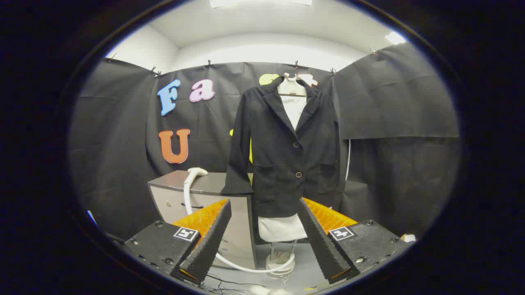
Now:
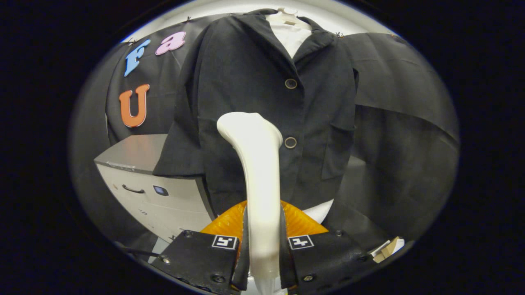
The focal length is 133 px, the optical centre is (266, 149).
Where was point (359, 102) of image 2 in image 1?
[353, 137]
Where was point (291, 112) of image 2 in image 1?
[297, 158]
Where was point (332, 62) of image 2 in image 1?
[318, 124]
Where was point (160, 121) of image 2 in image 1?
[199, 162]
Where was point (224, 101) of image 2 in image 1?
[265, 156]
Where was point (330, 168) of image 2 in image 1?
[323, 186]
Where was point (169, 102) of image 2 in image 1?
[208, 147]
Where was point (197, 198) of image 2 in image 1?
[245, 210]
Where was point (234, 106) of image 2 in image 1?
[270, 158]
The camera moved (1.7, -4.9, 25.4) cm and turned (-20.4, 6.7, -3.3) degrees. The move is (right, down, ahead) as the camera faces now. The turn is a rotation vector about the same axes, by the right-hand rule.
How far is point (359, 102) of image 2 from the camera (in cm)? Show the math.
Match in image 1: (353, 137)
Lens distortion: too large to triangulate
Estimated depth ≈ 59.0 cm
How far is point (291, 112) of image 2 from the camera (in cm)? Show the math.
Match in image 1: (297, 158)
Lens distortion: too large to triangulate
Estimated depth ≈ 23.6 cm
